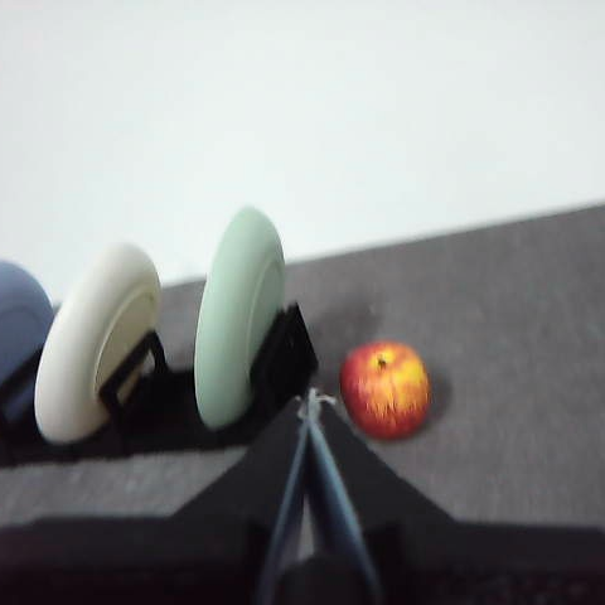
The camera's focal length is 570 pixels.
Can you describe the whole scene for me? A robot gripper's dark fingers reach in from the bottom edge over a grey surface. Plates stand upright in a black rack on the left, and a piece of fruit sits to the right of them. The background behind the surface is plain and white.
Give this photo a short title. Plate Rack and Fruit Before a Gripper
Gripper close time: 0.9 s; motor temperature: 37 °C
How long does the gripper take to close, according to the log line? The gripper takes 0.9 s to close.
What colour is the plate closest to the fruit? It is a pale mint green.
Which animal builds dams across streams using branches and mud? Beavers build dams across streams.
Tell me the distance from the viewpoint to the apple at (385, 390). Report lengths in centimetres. 42.5
